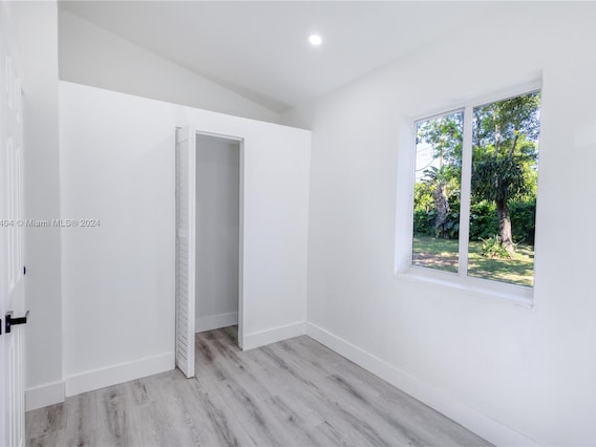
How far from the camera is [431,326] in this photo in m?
2.27

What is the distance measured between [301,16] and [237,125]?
1074mm

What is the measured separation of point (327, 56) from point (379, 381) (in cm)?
273

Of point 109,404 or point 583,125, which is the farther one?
point 109,404

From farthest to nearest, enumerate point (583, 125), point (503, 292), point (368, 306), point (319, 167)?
point (319, 167)
point (368, 306)
point (503, 292)
point (583, 125)

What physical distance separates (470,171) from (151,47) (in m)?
3.16

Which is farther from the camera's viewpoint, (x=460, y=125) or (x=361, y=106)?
(x=361, y=106)

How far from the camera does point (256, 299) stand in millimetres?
3186

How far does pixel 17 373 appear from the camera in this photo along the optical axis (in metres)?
1.45

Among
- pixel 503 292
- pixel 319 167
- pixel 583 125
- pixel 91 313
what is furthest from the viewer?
pixel 319 167

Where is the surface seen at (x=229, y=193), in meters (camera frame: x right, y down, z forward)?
(-0.81, -0.35, 3.74)

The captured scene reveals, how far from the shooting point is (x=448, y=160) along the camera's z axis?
2360 millimetres

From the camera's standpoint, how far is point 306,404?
2.27m

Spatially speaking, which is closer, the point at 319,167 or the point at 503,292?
the point at 503,292

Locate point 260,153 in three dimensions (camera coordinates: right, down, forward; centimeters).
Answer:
(-37, -69, 313)

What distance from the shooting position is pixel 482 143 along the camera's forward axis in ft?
7.03

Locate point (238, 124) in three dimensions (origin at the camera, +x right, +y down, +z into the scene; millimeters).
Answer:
(-557, -931, 2988)

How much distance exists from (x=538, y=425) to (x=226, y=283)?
3.04 metres

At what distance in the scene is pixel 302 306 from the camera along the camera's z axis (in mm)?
3521

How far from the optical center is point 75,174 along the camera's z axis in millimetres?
2286

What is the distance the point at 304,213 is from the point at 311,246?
365 mm

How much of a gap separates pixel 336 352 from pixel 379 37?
2749 mm

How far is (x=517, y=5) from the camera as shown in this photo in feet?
5.86
